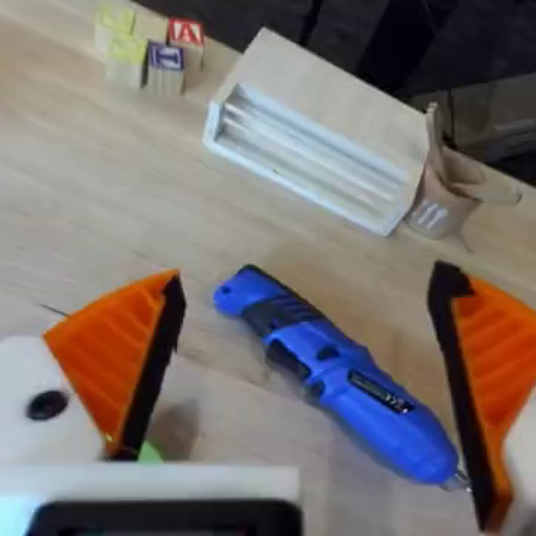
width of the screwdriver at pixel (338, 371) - 5.2 centimeters
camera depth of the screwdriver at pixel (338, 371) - 38.0 centimeters
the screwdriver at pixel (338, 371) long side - 22.4 centimeters
